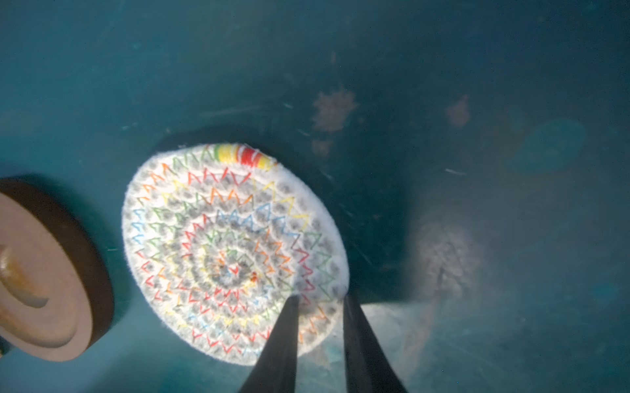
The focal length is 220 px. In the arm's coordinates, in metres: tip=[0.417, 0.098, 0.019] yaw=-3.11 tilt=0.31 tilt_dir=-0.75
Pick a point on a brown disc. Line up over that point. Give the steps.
Brown disc: at (55, 287)
Going straight down, the gripper lands at: (314, 307)
Gap right in the picture ≈ -0.149 m
Gap up in the picture ≈ -0.013 m, after correcting for the viewing angle (in raw pixels, the point is above the landing spot)
Picture right, in the arm's axes = (cos(yaw), sin(yaw)) = (cos(-3.11), sin(-3.11)) = (-1.000, -0.032)
Picture up, in the arm's axes = (-sin(yaw), cos(yaw)) = (0.032, -1.000)
Move = gap right · picture right + gap up · picture up = -0.149 · (-1.000, -0.032) + (-0.013) · (0.032, -1.000) = (0.149, 0.018) m
Target = tip + move = (0.417, 0.098) + (0.149, 0.018) = (0.566, 0.116) m
Length of the move = √(0.149² + 0.018²) = 0.150 m
Already lined up (within 0.02 m)? 0.150 ≥ 0.02, so no
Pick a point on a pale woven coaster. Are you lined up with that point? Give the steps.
Pale woven coaster: at (233, 239)
Going straight down, the gripper lands at: (314, 307)
Gap right in the picture ≈ -0.034 m
Gap up in the picture ≈ 0.028 m
Picture right, in the arm's axes = (cos(yaw), sin(yaw)) = (cos(-3.11), sin(-3.11)) = (-1.000, -0.032)
Picture up, in the arm's axes = (-sin(yaw), cos(yaw)) = (0.032, -1.000)
Move = gap right · picture right + gap up · picture up = -0.034 · (-1.000, -0.032) + 0.028 · (0.032, -1.000) = (0.035, -0.027) m
Target = tip + move = (0.417, 0.098) + (0.035, -0.027) = (0.452, 0.071) m
Length of the move = √(0.035² + (-0.027)²) = 0.044 m
Lined up (within 0.02 m)? 0.044 ≥ 0.02, so no
